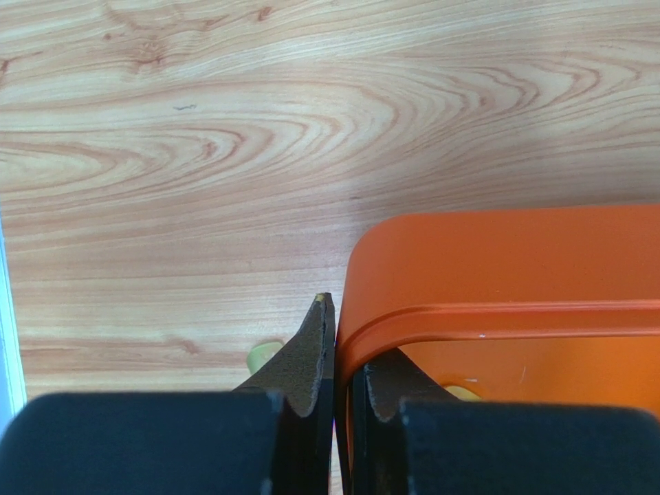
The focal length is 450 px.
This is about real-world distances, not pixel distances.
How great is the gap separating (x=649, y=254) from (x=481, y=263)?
1.51 inches

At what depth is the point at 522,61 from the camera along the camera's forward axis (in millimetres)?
221

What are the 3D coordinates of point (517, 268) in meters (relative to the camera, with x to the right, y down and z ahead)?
(0.043, 0.005, 0.100)

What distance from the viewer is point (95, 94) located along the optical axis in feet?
0.86

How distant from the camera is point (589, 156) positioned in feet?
0.72

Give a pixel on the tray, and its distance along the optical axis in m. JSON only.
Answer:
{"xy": [563, 258], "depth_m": 0.101}

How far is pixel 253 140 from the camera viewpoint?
0.813 feet

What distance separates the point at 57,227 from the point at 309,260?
15.5 cm

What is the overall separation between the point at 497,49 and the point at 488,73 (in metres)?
0.01

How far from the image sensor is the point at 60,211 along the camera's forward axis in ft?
0.89

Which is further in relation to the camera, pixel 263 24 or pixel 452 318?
pixel 263 24

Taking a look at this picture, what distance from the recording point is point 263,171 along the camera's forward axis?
0.814 feet

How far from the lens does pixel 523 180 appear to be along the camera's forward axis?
225 mm

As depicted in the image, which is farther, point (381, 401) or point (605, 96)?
point (605, 96)

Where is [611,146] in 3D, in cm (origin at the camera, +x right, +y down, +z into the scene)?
(14.1, -5.0, 21.6)

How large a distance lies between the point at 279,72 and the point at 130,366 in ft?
0.63

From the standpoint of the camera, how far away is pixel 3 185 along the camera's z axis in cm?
27.6

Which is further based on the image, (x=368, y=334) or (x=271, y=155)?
(x=271, y=155)
